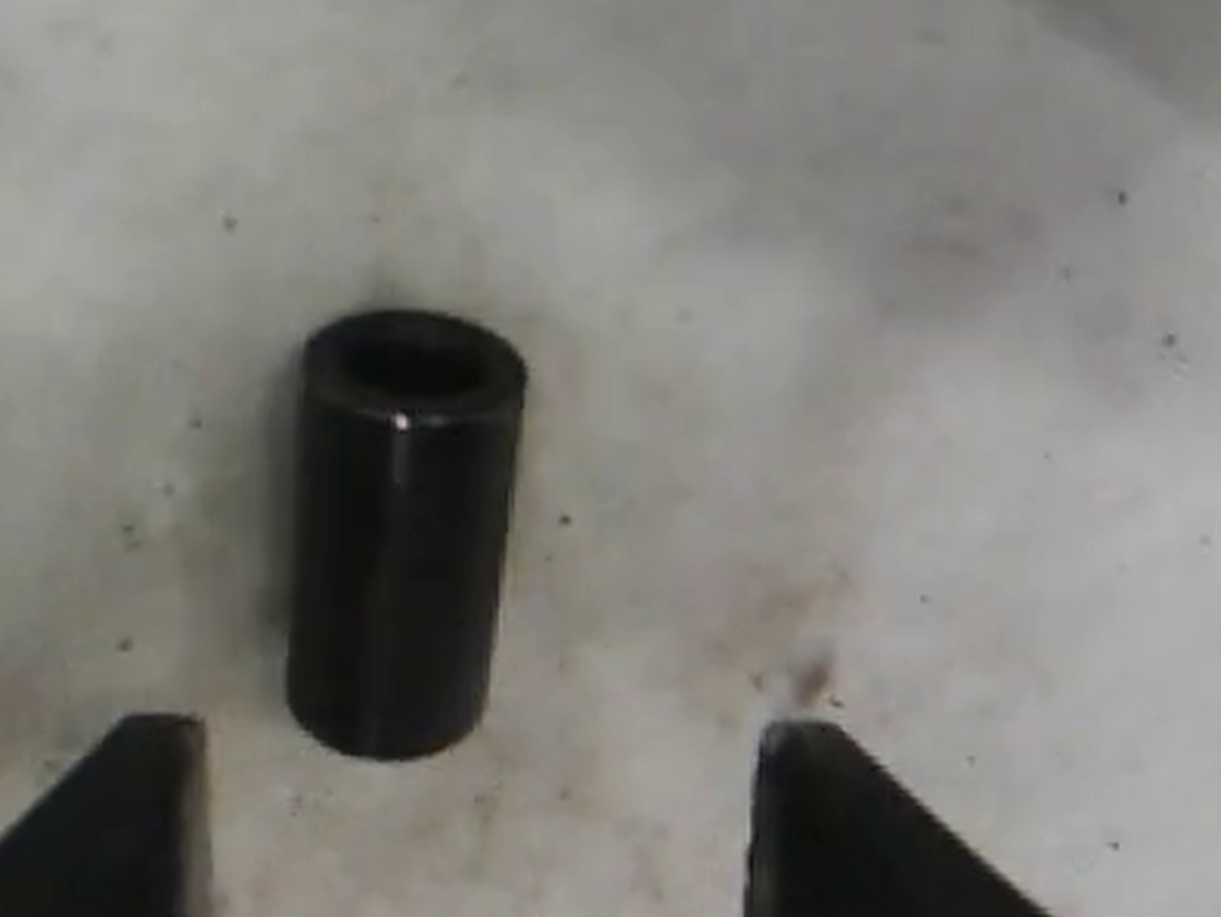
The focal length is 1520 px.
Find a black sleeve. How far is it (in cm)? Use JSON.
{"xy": [404, 531], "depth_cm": 11.9}
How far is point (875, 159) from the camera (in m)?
0.138
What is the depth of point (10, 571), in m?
0.131
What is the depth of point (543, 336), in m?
0.136
